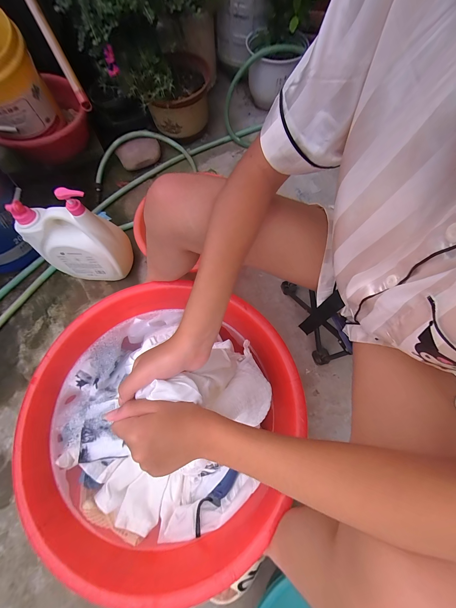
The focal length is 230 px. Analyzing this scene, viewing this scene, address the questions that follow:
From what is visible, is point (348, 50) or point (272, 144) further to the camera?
point (272, 144)

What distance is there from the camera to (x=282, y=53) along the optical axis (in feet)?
2.77

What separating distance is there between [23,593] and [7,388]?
473 mm

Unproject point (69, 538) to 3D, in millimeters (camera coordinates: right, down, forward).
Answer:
(-289, 428, 415)

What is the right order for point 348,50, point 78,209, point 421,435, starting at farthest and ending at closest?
point 78,209 > point 421,435 > point 348,50

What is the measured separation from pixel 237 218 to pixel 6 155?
121.0 cm

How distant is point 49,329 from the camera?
28.99 inches

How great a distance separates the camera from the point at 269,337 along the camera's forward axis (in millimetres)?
509

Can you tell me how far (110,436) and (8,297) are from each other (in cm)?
63.1

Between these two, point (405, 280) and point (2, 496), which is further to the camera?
point (2, 496)

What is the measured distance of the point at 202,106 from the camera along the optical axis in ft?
2.84

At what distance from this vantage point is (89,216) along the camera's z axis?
580mm

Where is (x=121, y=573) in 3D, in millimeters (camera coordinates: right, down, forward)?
(-183, 465, 393)

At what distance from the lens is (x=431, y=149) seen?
180mm

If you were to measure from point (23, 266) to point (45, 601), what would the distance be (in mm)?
913

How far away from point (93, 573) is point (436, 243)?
684mm

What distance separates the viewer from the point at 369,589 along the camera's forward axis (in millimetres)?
171

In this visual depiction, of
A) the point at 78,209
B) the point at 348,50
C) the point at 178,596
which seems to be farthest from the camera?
the point at 78,209

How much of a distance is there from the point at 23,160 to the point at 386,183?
51.85 inches

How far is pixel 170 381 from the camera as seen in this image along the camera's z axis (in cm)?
25.8

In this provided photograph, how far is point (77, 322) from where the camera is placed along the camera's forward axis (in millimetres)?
538

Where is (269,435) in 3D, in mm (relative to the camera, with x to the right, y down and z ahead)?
(41, 130, 224)

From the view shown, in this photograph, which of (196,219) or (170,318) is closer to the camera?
(196,219)
